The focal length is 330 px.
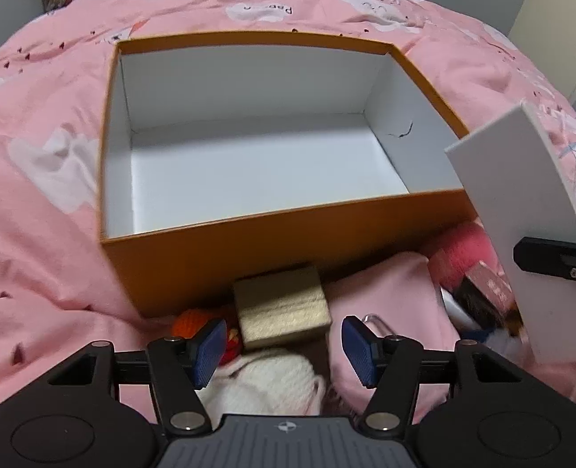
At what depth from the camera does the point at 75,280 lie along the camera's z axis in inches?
7.91

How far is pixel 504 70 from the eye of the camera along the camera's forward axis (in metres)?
0.432

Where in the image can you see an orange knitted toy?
[191, 326]

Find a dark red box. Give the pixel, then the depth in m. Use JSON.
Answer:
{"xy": [489, 295], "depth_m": 0.214}

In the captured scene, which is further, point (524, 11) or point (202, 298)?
point (524, 11)

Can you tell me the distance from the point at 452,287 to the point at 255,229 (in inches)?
7.00

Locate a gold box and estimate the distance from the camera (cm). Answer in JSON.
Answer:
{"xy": [282, 306], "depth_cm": 21.0}

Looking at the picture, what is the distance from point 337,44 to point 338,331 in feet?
0.935

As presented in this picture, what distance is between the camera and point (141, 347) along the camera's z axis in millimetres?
204

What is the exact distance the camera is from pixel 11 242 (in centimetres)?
17.7

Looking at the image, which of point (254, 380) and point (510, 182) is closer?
point (510, 182)

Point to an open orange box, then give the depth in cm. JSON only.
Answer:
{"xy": [285, 255], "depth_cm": 20.6}

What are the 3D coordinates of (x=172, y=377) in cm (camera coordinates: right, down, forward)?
(-3.0, 3.7, 7.6)

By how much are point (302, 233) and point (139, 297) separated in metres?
0.110

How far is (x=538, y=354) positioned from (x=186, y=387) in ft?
0.670

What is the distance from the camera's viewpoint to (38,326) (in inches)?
6.14

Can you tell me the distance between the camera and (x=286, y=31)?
0.282m

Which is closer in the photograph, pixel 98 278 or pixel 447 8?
pixel 98 278

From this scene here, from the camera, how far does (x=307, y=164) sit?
13.88 inches

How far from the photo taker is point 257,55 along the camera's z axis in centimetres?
29.7

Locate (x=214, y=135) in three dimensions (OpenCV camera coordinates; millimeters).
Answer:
(-79, -107, 343)
